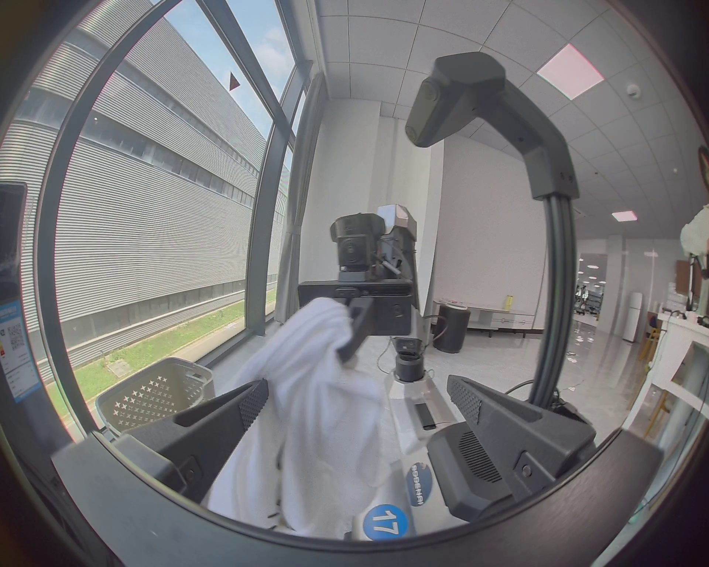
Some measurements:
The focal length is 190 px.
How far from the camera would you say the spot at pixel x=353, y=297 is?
Around 17.2 cm
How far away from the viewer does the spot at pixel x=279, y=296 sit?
Around 182.5 cm
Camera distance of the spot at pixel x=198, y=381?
Around 50.3 cm
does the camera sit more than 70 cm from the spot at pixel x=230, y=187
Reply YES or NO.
YES
